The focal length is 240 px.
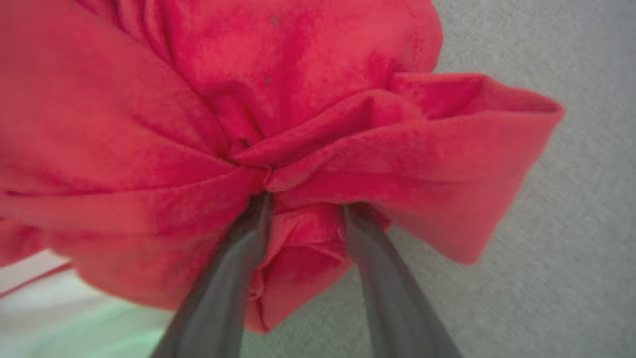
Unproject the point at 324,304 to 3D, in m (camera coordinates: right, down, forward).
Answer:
(0.003, 0.052, 0.094)

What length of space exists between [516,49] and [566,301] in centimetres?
11.7

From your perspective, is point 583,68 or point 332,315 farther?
point 583,68

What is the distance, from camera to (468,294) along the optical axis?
9.6 centimetres

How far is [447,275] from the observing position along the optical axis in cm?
9.6

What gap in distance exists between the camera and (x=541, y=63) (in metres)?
0.114

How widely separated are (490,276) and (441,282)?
0.021 m

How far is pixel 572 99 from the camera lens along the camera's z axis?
0.367 ft

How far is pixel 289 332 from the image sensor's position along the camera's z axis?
0.305 feet

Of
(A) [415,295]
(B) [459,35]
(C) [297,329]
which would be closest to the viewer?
(A) [415,295]

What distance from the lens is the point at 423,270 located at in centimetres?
9.6

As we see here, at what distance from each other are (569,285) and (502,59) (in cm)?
10.6

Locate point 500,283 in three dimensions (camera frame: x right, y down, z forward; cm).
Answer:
(7.6, 4.6, 9.7)

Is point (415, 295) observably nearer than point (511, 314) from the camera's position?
Yes

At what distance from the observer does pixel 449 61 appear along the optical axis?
0.365 ft

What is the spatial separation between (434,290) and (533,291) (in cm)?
4.4

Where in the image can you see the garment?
[308,89]

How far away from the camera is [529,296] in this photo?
9.6cm
